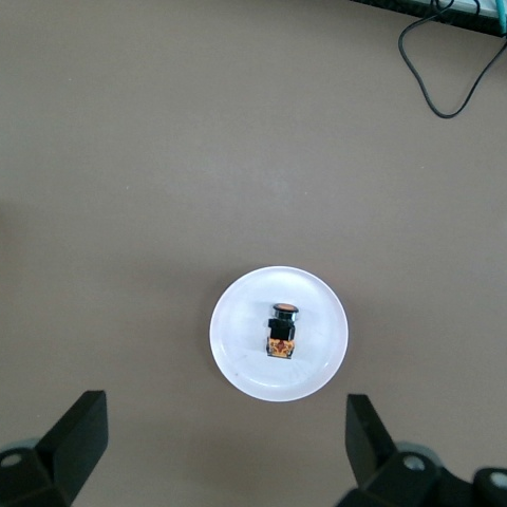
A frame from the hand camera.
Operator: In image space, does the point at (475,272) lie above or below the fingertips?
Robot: Above
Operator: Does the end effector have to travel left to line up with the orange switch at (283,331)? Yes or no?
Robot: No
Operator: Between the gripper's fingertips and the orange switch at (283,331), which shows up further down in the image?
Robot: The gripper's fingertips
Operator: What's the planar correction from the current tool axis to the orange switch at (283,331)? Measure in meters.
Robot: right: 0.048, down: 0.080
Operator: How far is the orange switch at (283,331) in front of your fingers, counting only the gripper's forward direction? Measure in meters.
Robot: 0.358
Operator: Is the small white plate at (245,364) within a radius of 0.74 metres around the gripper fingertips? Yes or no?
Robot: Yes
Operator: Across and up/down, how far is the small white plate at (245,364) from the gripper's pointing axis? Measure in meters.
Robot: left: 0.002, down: 0.137
